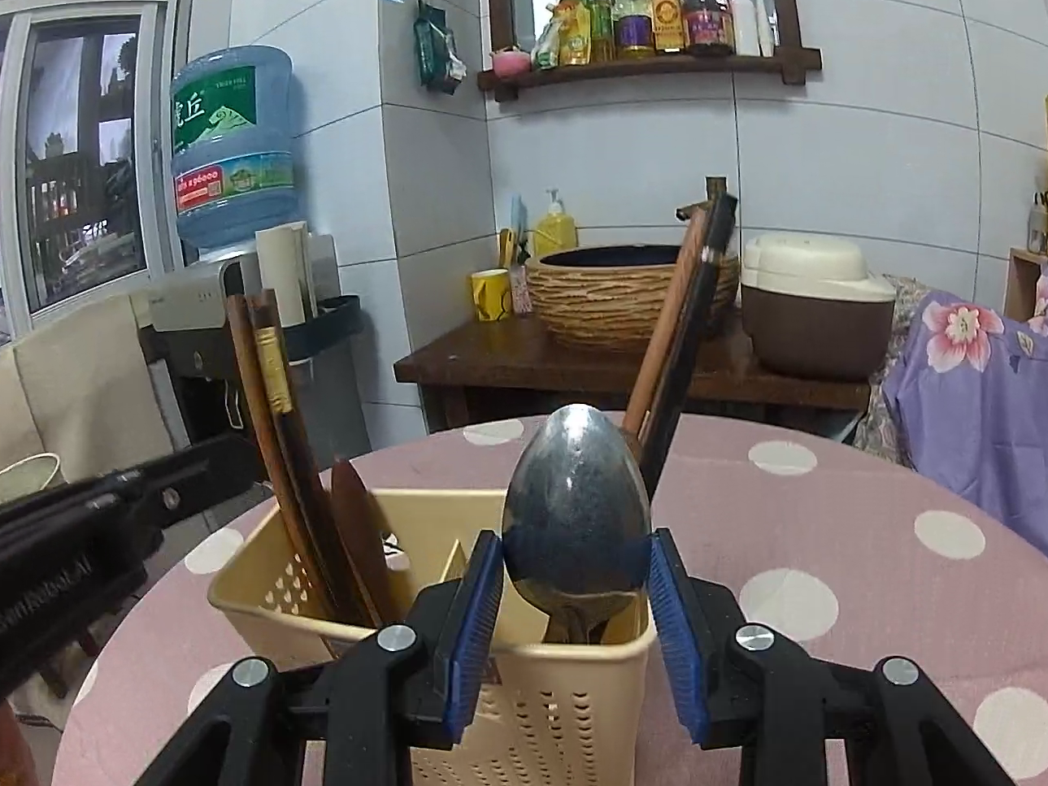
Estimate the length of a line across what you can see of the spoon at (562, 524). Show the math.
Real size ≈ 3.6 cm
Edges: (502, 524), (650, 524)
Size in pixels = 650 - 502 = 148 px
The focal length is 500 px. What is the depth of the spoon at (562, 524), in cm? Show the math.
Distance from the camera = focal length × real size / size in pixels = 500 × 3.6 / 148 = 12.2 cm
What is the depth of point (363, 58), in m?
0.685
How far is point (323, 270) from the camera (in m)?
0.863
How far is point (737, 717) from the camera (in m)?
0.064
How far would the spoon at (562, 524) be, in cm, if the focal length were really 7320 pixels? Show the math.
Distance from the camera = focal length × real size / size in pixels = 7320 × 3.6 / 148 = 178.1 cm
